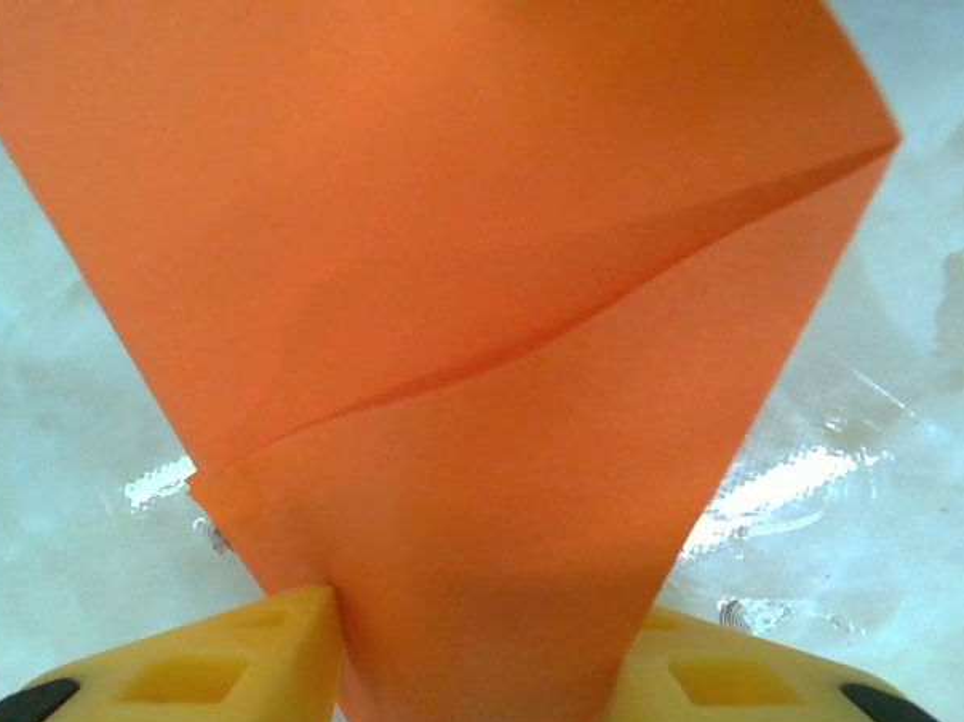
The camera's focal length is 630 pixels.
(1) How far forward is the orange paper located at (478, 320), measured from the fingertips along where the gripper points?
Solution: 1.2 cm
